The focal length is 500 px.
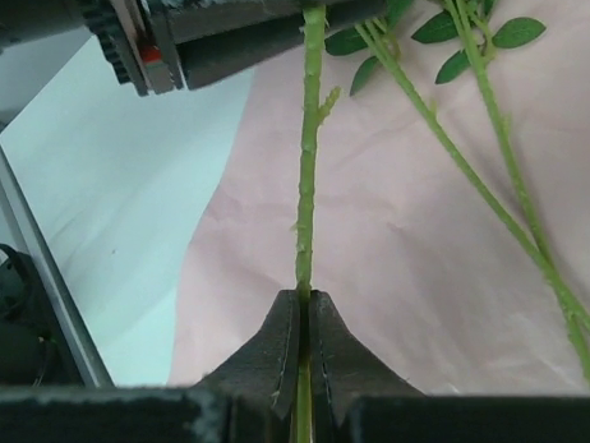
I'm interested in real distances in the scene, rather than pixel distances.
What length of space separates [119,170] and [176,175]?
64mm

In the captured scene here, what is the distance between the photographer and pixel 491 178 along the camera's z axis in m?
0.281

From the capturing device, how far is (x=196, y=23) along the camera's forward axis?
6.06 inches

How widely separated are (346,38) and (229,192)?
0.138m

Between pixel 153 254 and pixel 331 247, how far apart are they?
143mm

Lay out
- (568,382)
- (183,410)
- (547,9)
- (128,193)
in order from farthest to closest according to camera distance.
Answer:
(128,193) > (547,9) > (568,382) > (183,410)

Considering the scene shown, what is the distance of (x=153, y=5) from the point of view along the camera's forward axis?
0.142m

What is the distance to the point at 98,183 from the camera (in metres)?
0.428

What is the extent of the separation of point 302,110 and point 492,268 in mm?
174

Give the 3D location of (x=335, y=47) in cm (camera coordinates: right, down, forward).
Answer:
(2.9, -12.5, 36.7)

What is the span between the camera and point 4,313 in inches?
15.52

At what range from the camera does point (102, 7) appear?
0.144 m

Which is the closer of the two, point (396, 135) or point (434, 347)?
point (434, 347)

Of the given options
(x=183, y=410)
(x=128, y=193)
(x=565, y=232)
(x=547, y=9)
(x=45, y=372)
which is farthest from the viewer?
(x=128, y=193)

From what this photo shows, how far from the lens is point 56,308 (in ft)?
1.282

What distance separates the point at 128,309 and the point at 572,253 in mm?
290

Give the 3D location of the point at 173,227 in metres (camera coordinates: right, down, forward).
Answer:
(-0.090, 0.005, 0.373)

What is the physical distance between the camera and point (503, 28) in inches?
11.95

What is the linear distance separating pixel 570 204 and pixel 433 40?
14.3 cm

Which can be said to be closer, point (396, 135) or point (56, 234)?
point (396, 135)

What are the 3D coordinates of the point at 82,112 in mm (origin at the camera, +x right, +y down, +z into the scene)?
(-198, -101, 476)

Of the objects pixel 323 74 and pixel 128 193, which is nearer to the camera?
pixel 323 74

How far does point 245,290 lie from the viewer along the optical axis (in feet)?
1.032
